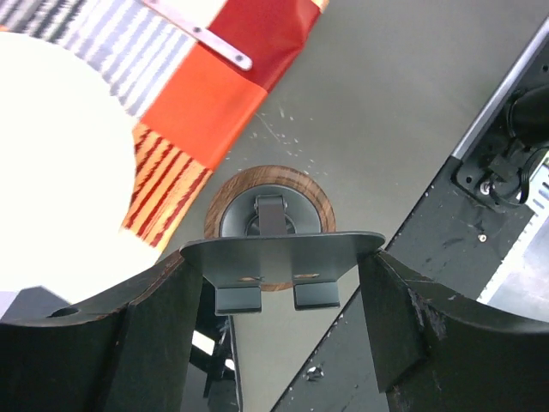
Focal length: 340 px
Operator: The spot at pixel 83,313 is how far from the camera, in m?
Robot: 0.072 m.
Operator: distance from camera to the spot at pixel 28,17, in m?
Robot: 0.299 m.
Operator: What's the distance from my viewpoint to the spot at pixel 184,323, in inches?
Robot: 4.7 in.
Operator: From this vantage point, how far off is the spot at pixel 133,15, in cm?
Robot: 30.8 cm.
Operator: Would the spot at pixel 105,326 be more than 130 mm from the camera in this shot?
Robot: No.
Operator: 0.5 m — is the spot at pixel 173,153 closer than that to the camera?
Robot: Yes.
